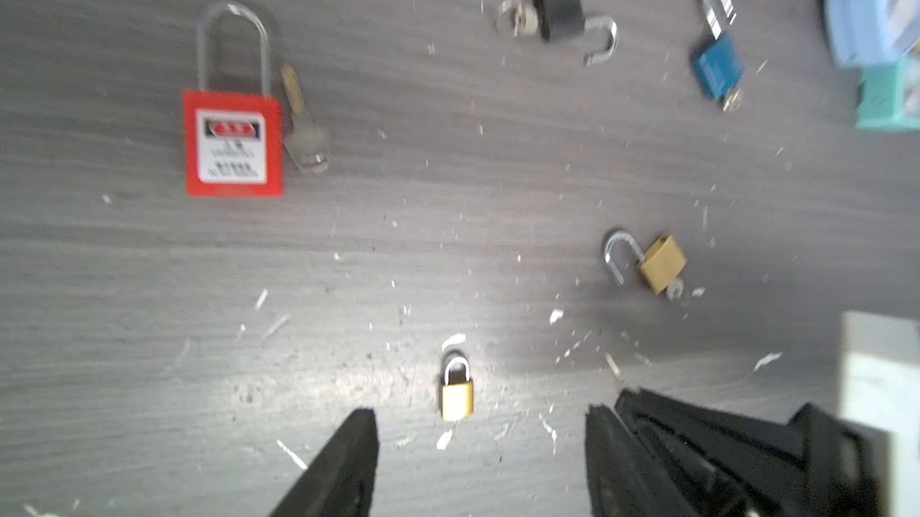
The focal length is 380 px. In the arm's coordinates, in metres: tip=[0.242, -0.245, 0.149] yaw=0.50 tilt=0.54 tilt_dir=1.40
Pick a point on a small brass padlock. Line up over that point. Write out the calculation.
Small brass padlock: pixel (457, 394)
Where the gripper would land: (388, 293)
Gap right in the picture ≈ 0.042 m
Gap up in the picture ≈ -0.061 m
Picture right, in the arm's axes = (cos(yaw), sin(yaw)) = (cos(0.50), sin(0.50)) = (0.878, 0.479)
Picture up, in the arm's axes = (-sin(yaw), cos(yaw)) = (-0.479, 0.878)
Move = gap right * picture right + gap up * picture up = 0.042 * (0.878, 0.479) + (-0.061) * (-0.479, 0.878) = (0.066, -0.033) m
Target = tip + move = (0.242, -0.245) + (0.066, -0.033) = (0.308, -0.278) m
Distance to move = sqrt(0.066^2 + (-0.033)^2) = 0.074 m
Lined up already (within 0.02 m)? 0.074 >= 0.02, so no
